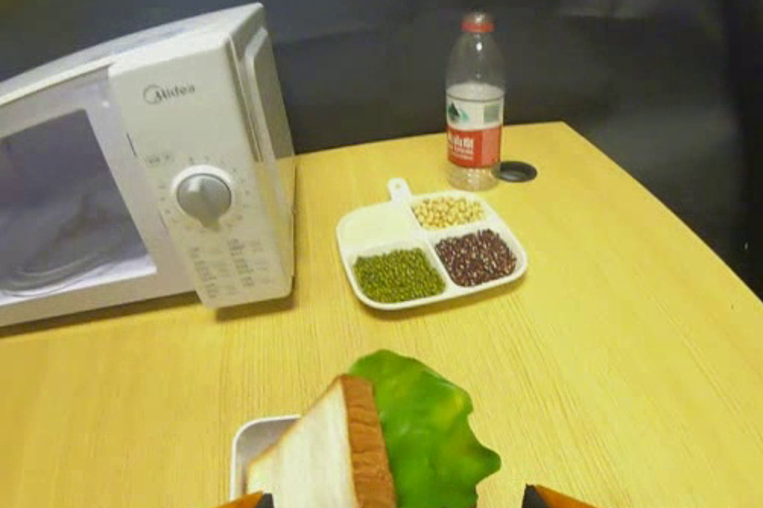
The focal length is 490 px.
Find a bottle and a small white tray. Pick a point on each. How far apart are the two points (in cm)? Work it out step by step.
Bottle: at (473, 76), depth: about 44.1 cm
Small white tray: at (379, 228), depth: about 45.7 cm
Offset across the image: about 20.2 cm
Depth offset = 45.7 - 44.1 = 1.6 cm
Total distance = sqrt(offset across the image^2 + depth offset^2) = sqrt(20.2^2 + 1.6^2) = 20.3 cm
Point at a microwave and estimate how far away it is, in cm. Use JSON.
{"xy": [14, 193], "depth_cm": 44.7}
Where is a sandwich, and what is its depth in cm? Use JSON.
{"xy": [371, 472], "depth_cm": 16.9}
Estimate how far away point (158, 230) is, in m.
0.352
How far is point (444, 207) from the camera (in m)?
0.474
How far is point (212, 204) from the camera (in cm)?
31.0
